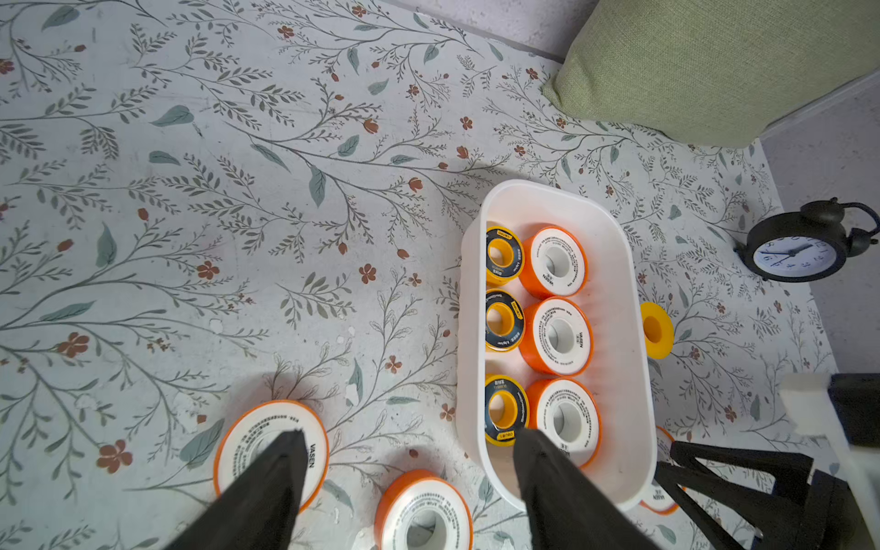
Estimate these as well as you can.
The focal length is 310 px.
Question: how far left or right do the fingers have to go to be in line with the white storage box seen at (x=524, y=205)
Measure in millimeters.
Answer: Measured sideways from the fingers, the position of the white storage box seen at (x=524, y=205) is 103 millimeters to the right.

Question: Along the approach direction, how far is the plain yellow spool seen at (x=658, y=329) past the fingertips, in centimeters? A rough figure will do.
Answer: In the pointing direction, the distance still to close between the jaws and the plain yellow spool seen at (x=658, y=329) is 21 centimeters.

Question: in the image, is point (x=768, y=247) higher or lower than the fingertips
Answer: In the image, point (x=768, y=247) appears higher than the fingertips.

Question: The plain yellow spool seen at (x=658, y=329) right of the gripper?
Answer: Yes

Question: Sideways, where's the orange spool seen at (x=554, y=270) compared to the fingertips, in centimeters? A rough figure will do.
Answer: I need to move sideways to line up with the orange spool seen at (x=554, y=270), and the move is 15 centimeters to the right.

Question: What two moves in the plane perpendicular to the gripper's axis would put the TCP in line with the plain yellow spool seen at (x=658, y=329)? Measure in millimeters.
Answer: Aligning the claw with the plain yellow spool seen at (x=658, y=329) in the end effector's frame takes 264 millimeters to the right and 117 millimeters down.

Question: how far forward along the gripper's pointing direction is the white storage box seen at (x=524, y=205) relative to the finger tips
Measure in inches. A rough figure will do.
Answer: The approach depth from the fingertips to the white storage box seen at (x=524, y=205) is about 9 inches.

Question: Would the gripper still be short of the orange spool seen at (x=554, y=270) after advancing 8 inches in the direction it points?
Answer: Yes

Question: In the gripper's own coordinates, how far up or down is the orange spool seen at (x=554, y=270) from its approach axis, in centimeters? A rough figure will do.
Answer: The up/down move of the end effector in its own frame that lines it up with the orange spool seen at (x=554, y=270) is 6 centimeters down.

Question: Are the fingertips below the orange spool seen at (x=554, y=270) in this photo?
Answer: Yes.

